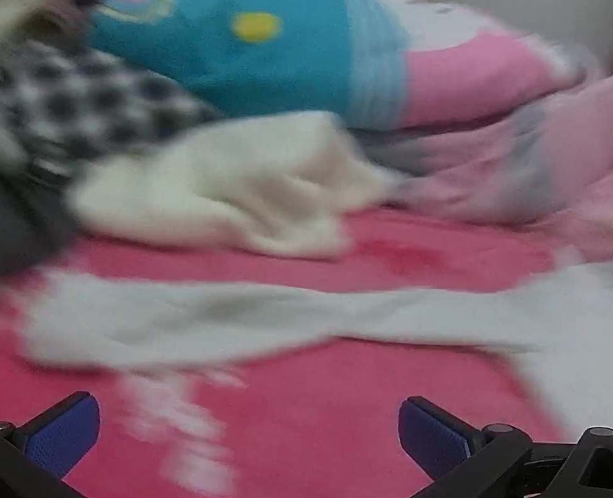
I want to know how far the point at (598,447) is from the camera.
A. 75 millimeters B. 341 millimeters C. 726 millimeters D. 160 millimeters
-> A
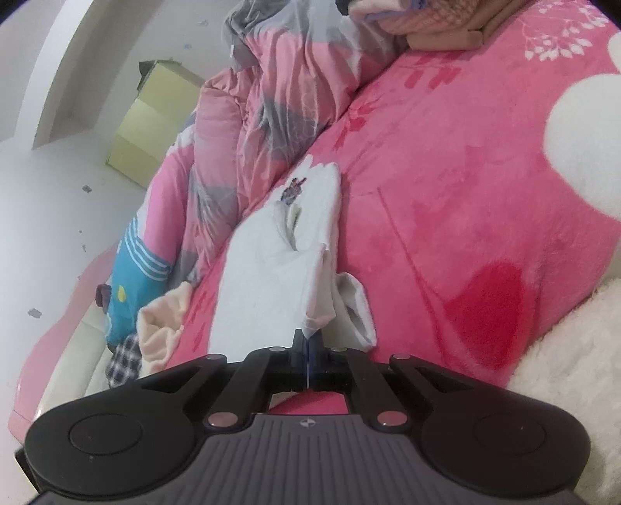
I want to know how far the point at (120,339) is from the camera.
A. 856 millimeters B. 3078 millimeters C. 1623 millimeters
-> A
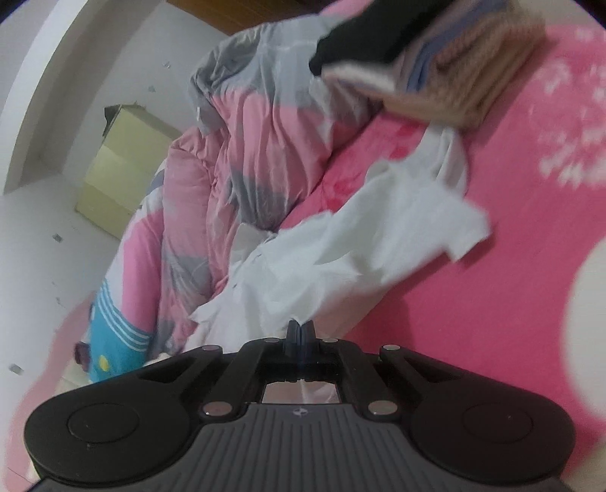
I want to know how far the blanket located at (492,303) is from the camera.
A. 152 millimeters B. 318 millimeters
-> A
